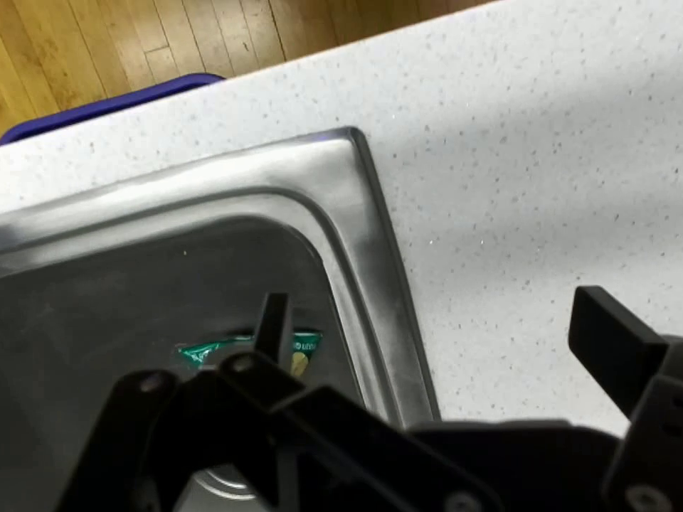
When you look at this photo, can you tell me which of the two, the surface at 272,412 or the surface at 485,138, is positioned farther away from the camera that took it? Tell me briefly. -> The surface at 485,138 is the more distant one.
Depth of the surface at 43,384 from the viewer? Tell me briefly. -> 530mm from the camera.
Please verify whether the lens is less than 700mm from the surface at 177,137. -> yes
